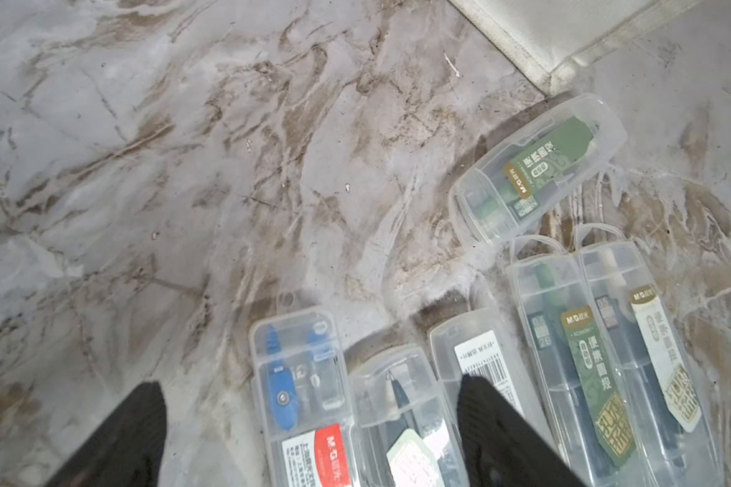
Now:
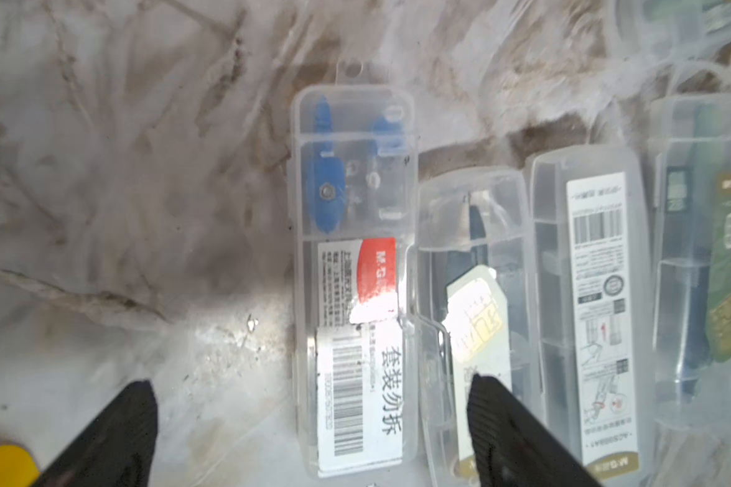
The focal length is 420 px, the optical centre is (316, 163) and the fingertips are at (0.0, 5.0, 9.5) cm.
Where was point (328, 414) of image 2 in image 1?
out of view
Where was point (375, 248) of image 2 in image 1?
[325, 435]
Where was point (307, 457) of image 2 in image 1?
out of view
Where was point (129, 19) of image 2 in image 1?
[128, 300]
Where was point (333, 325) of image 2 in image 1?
out of view
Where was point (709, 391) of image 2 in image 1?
out of view
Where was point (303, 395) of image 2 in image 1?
out of view
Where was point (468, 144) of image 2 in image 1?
[383, 331]
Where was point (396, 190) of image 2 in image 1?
[333, 383]
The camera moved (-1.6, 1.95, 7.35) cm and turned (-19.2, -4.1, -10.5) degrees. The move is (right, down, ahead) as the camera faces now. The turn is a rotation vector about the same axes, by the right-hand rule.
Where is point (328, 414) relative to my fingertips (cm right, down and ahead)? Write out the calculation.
Same point in image 1: out of view, so can't triangulate
Depth ≈ 14.2 cm
Right of the camera ≈ 0.4 cm
Down from the camera ≈ 7.9 cm
From the fingertips = (right, down, depth) - fingertips = (0.4, 7.9, 14.2) - (0.0, 5.0, 9.5) = (0.4, 2.9, 4.7) cm
Is that point where the fingertips would close? no
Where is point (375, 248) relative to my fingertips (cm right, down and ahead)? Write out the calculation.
Same point in image 1: (325, 435)
Lens distortion: small, but non-square pixels can throw off triangulation
Depth ≈ 13.9 cm
Right of the camera ≈ 1.9 cm
Down from the camera ≈ 2.6 cm
From the fingertips = (right, down, depth) - fingertips = (1.9, 2.6, 13.9) - (0.0, 5.0, 9.5) = (1.9, -2.4, 4.4) cm
Is that point where the fingertips would close? no
